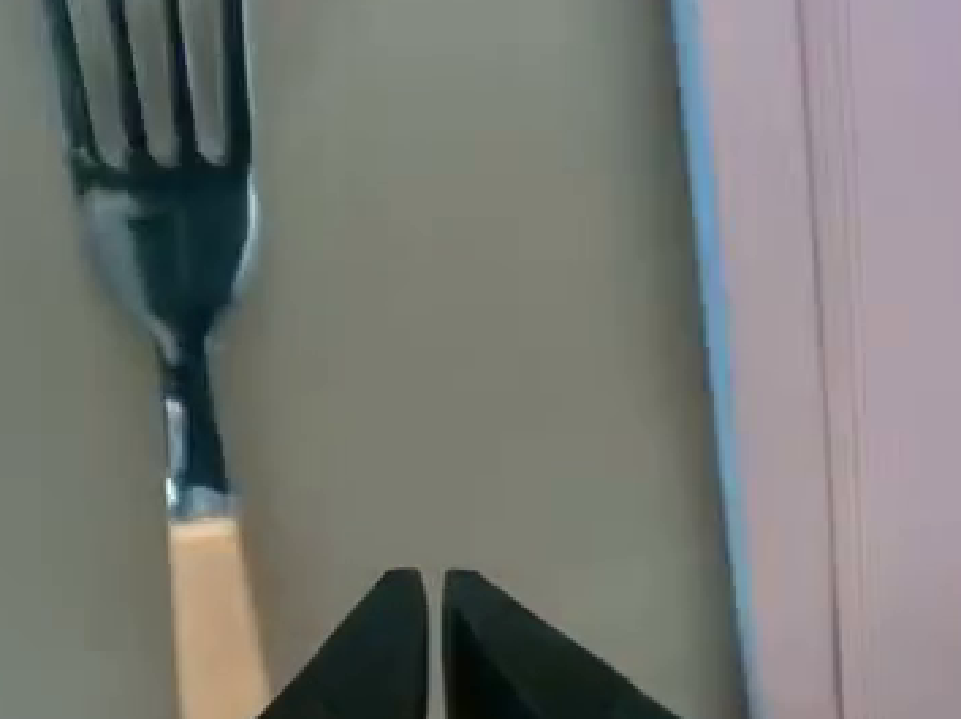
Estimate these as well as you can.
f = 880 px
Measured only along the gripper's pointing direction, how far away from the fingertips is the fork at (166, 204)?
=> I'd say 3.5 centimeters.
Does the direction the gripper faces take it within 4 centimeters of the fork at (166, 204)?
=> No
